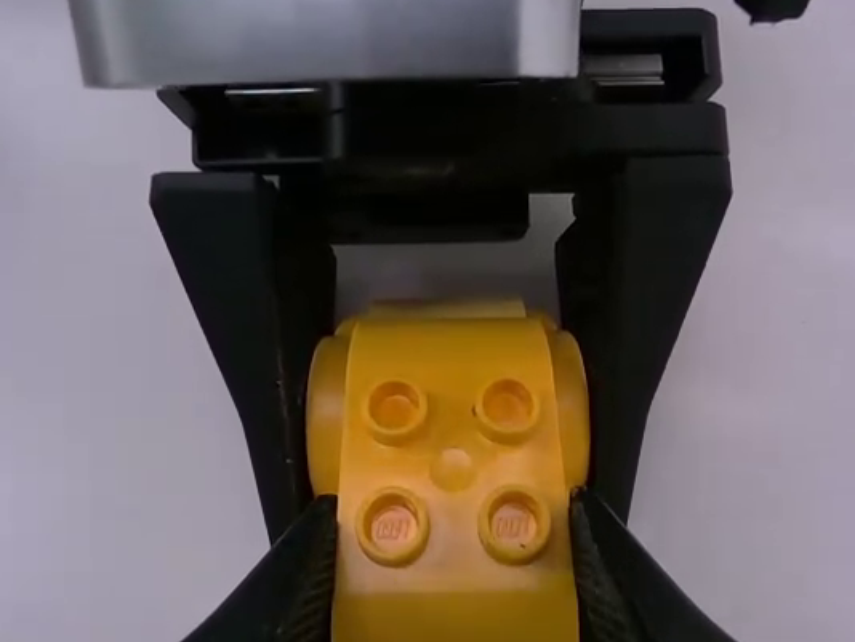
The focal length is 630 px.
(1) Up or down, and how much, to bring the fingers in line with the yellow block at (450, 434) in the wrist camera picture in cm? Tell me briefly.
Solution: About 1.5 centimeters up.
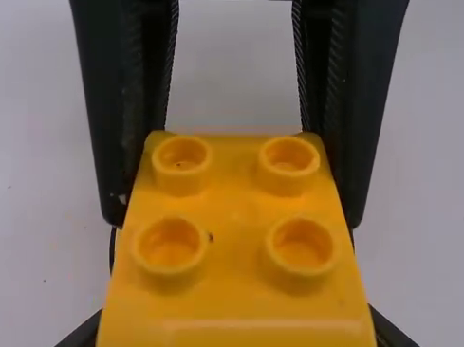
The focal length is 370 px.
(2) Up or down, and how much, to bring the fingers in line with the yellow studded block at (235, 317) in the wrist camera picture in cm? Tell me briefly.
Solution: About 3.9 centimeters up.
